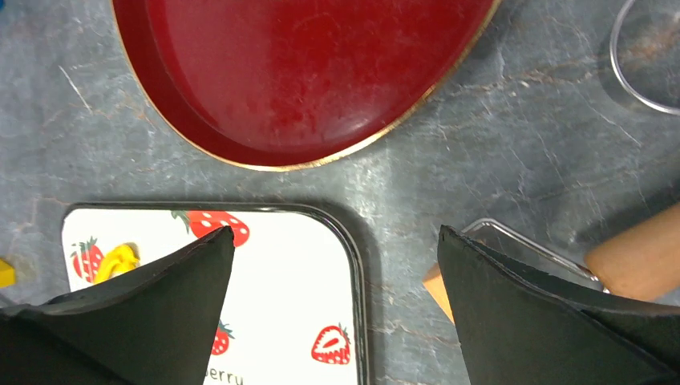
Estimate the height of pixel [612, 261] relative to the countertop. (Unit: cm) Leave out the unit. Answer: 2.8
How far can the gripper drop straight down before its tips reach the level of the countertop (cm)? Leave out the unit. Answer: 8.2
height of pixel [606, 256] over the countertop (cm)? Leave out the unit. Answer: 2.6
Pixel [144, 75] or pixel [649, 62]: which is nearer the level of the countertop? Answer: pixel [649, 62]
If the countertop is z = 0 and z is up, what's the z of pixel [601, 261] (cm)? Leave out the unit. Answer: 2.6
